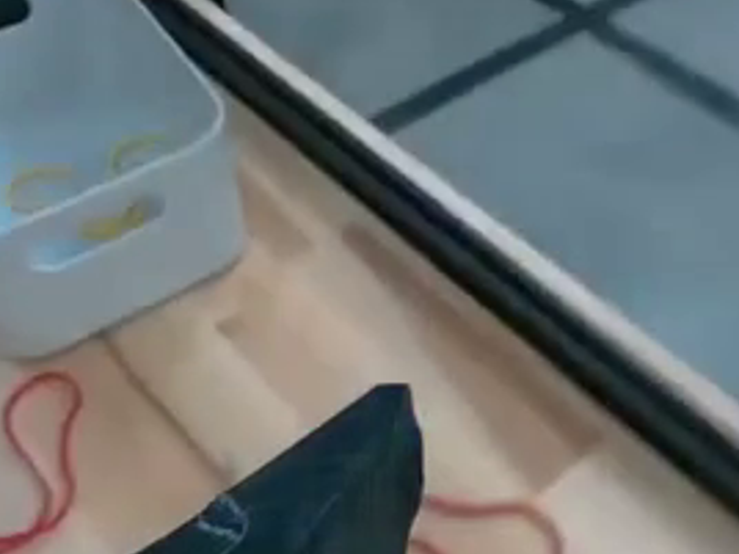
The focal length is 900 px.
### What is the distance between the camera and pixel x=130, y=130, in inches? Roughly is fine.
21 inches

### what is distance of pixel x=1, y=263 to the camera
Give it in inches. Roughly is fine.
15 inches

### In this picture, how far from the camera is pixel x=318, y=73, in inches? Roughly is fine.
78 inches

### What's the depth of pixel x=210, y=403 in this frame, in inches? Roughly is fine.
16 inches

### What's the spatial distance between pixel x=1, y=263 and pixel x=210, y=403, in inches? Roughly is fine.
4 inches

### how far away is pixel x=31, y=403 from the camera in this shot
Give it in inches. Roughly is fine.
16 inches

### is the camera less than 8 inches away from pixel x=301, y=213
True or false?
False

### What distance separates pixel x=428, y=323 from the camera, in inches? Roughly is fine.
16 inches

